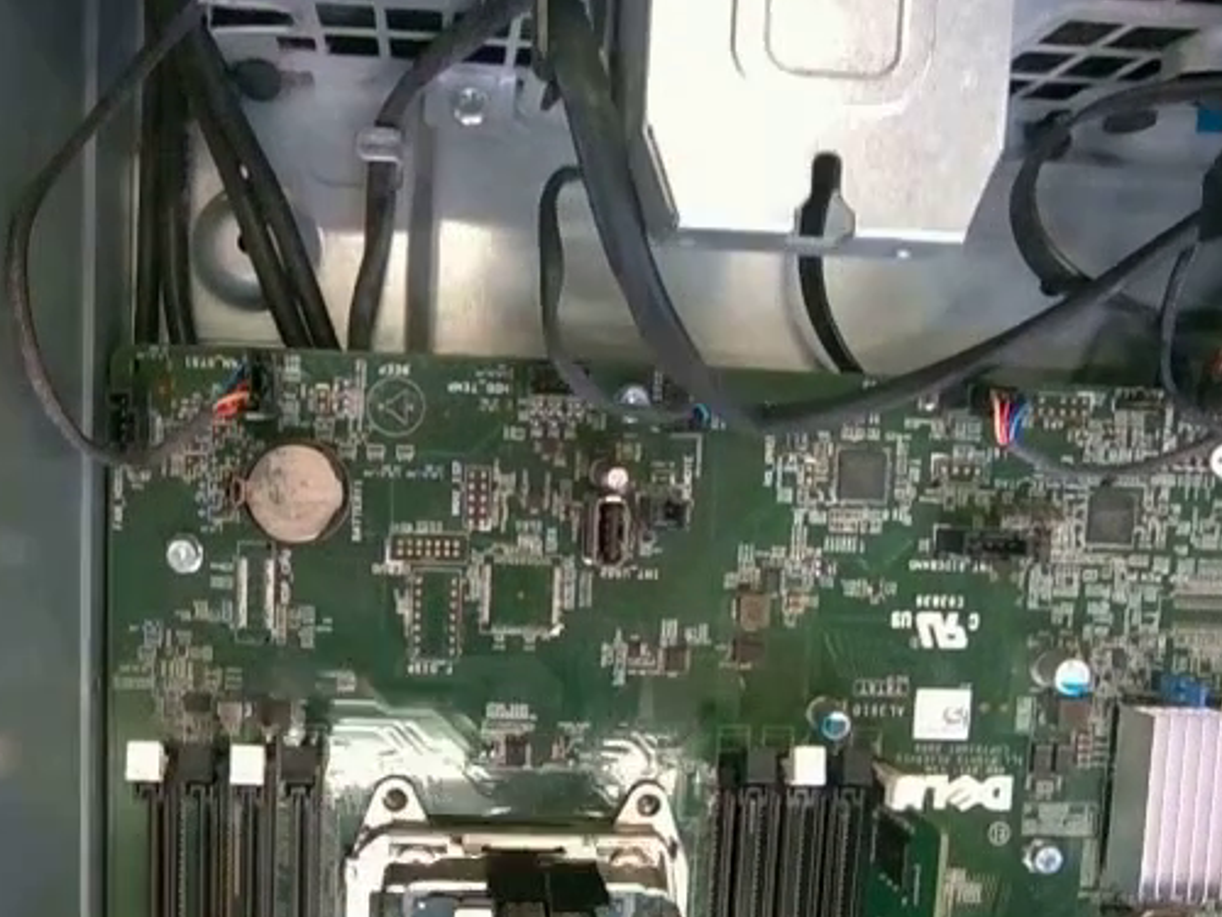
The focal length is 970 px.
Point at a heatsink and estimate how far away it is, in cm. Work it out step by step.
Pixel: (1189, 795)
Edge pixels: (1186, 707), (1186, 905)
Size in pixels = 905 - 707 = 198 px
Real size ~ 4.5 cm
Depth = focal length * real size / size in pixels = 970 * 4.5 / 198 = 22.0 cm
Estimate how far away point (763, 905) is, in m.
0.218
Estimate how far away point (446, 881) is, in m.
0.205
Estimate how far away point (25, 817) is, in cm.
17.7
